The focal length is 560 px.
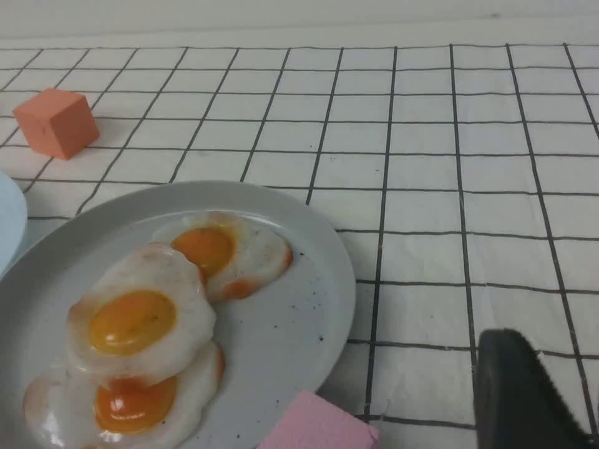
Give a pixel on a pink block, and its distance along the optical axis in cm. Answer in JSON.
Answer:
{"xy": [321, 426], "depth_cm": 20.8}

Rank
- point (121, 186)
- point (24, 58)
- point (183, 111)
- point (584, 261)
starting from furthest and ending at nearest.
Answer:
point (24, 58), point (183, 111), point (121, 186), point (584, 261)

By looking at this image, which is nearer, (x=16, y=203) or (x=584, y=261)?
(x=584, y=261)

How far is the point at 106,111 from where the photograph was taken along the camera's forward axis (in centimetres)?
46.4

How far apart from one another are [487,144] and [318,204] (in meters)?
0.128

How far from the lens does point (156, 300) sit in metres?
0.281

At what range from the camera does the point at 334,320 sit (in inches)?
11.09

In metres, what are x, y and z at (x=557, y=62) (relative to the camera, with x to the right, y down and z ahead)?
(0.212, -0.133, 0.456)

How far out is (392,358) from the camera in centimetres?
26.4

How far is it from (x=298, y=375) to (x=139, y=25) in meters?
0.433

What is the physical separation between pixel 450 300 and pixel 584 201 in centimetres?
11.6

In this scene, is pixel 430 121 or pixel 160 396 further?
pixel 430 121

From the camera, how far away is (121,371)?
0.254m

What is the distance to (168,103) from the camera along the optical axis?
1.527ft

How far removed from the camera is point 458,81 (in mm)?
449

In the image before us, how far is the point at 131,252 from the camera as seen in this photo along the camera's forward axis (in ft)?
1.100

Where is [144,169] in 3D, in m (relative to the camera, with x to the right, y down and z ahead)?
(-0.107, -0.038, 0.400)

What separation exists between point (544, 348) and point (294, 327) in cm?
12.0
